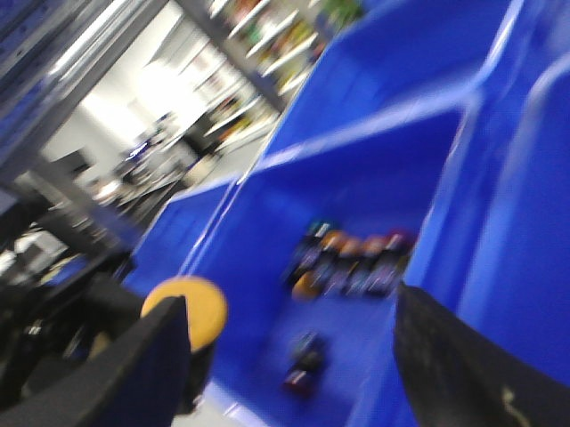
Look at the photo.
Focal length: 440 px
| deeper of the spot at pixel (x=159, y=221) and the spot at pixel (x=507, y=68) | The spot at pixel (x=159, y=221). |
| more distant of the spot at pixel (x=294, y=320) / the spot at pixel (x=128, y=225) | The spot at pixel (x=128, y=225). |
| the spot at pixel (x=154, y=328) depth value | 0.09 m. |
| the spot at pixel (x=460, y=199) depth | 0.32 m. |
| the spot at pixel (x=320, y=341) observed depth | 0.58 m. |
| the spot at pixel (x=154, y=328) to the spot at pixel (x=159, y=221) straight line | 1.00 m. |
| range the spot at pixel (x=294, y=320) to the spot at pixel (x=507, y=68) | 0.44 m. |
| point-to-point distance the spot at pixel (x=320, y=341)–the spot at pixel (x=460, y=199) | 0.33 m. |
